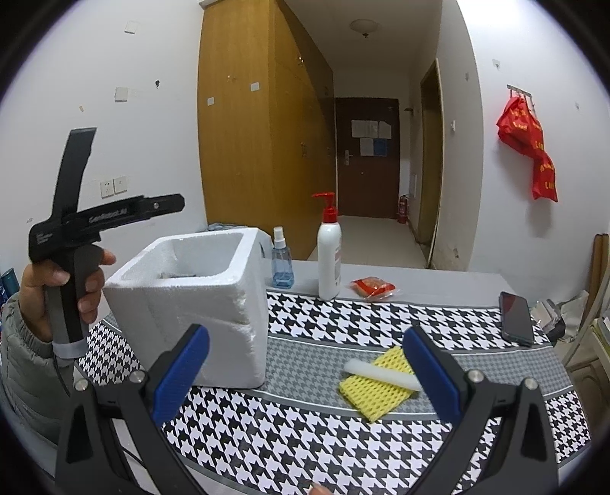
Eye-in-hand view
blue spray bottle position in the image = (282, 263)
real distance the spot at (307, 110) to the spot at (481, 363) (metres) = 2.4
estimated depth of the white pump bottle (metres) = 0.4
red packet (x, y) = (374, 288)
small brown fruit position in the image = small brown fruit not found
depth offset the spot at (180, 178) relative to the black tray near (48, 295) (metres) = not in the image
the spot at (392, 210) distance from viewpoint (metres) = 3.7
